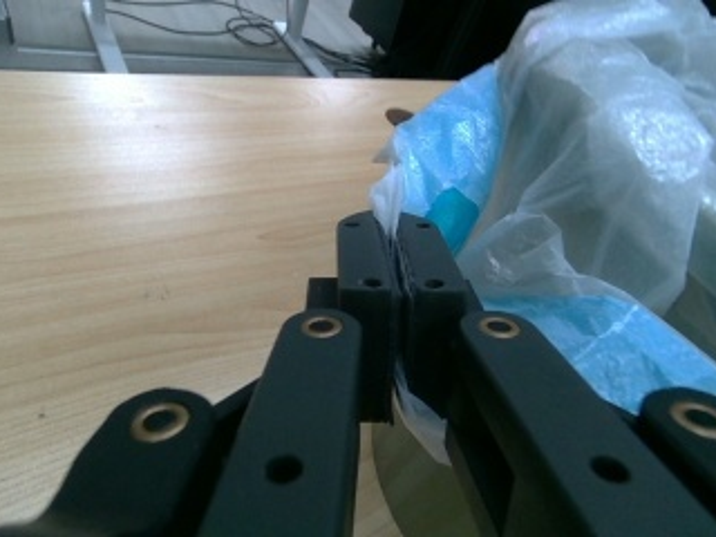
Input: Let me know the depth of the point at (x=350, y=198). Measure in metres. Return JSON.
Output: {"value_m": 0.392}
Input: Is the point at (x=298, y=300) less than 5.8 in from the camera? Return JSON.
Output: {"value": false}
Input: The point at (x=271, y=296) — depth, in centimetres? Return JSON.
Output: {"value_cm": 29.7}
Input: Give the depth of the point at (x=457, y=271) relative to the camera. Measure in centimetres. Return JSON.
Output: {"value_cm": 9.1}
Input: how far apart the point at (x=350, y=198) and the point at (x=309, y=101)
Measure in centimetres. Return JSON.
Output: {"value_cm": 14.6}
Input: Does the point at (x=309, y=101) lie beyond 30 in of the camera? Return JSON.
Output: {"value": false}
